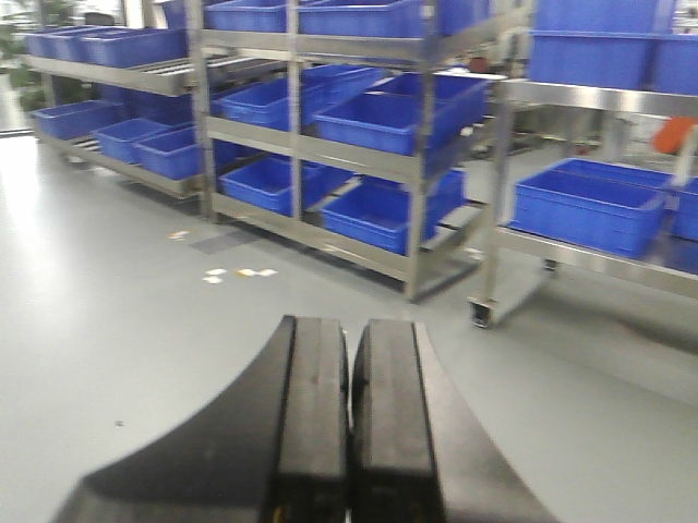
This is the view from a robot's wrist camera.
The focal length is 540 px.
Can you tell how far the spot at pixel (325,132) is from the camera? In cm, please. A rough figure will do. 212
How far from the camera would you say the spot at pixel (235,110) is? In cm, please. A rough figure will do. 241
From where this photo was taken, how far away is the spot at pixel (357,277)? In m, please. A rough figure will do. 2.25
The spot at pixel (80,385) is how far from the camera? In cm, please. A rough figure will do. 162
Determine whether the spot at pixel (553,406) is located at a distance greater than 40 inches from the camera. Yes.
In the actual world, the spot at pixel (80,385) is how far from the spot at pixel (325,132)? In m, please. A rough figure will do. 1.22
